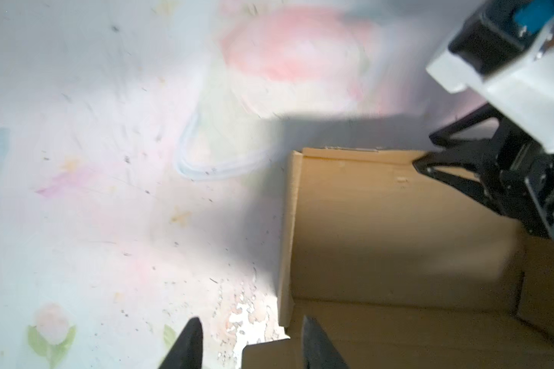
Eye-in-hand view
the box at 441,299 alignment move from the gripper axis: right: 219 mm and down: 154 mm
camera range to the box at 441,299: 289 mm
